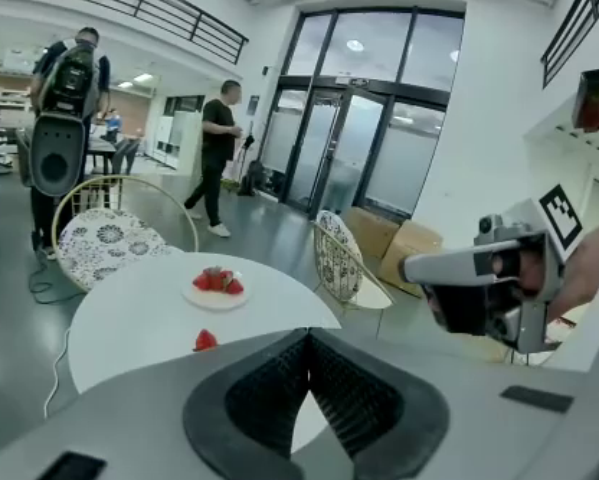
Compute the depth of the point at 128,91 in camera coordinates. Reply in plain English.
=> The depth is 3.69 m.
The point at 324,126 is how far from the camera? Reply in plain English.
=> Close to 3.74 m.
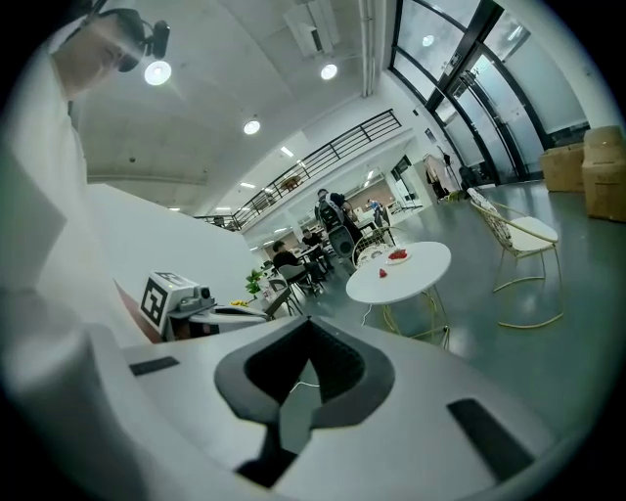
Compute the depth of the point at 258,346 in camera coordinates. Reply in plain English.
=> The depth is 0.06 m.
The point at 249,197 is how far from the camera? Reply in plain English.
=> Close to 5.88 m.
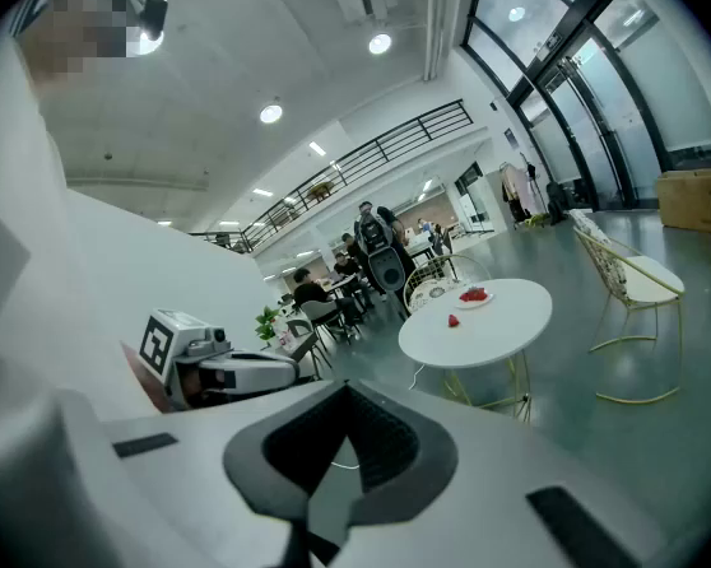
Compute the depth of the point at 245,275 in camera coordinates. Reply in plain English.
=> The depth is 3.45 m.
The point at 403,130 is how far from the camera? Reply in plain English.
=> Close to 4.10 m.
